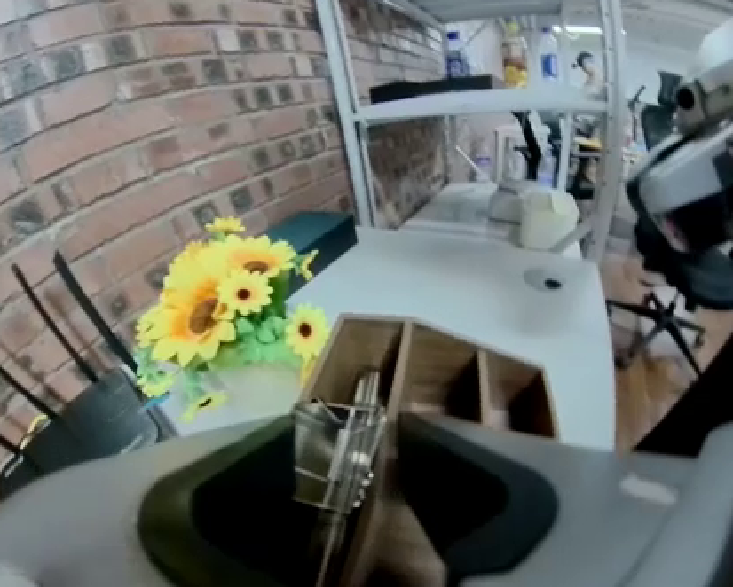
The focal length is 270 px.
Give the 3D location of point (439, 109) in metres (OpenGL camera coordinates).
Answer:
(0.153, 0.364, -0.466)

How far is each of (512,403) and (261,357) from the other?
0.703 ft

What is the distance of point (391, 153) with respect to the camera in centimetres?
85.9

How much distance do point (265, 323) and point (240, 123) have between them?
0.42 meters

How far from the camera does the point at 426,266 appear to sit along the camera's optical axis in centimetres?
44.5

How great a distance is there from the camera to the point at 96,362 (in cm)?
28.5

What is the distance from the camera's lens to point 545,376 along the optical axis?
0.18m

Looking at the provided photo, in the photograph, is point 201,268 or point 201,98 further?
point 201,98

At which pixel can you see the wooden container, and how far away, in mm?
[526, 401], 199 mm

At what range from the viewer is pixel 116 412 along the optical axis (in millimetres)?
203

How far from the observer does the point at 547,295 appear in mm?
350

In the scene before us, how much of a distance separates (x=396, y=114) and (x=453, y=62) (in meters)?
0.35

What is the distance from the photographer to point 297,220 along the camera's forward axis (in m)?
0.53

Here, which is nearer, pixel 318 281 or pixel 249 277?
pixel 249 277

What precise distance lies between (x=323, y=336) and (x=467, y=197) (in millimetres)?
1135

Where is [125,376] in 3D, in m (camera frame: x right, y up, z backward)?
(-0.292, -0.107, -0.245)

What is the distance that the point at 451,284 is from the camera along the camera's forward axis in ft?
1.31

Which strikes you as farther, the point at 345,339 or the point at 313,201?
the point at 313,201
